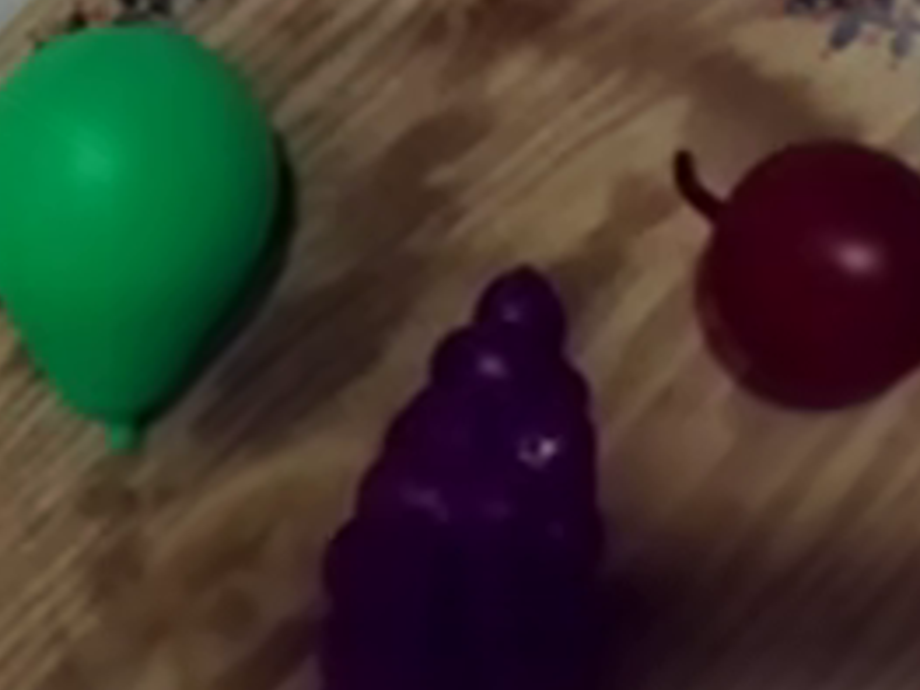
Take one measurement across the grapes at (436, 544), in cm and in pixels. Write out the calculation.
Actual span ≈ 5.1 cm
Edges: (335, 540), (601, 553)
Span in pixels = √((601 − 335)² + (553 − 540)²) = 266 px
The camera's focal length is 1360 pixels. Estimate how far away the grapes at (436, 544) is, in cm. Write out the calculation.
Depth = focal length × actual span ÷ span in pixels = 1360 × 5.1 ÷ 266 = 26.1 cm
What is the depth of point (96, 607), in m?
0.33
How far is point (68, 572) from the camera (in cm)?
33.0
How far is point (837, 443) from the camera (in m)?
0.28
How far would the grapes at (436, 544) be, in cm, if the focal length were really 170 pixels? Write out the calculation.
Depth = focal length × actual span ÷ span in pixels = 170 × 5.1 ÷ 266 = 3.3 cm
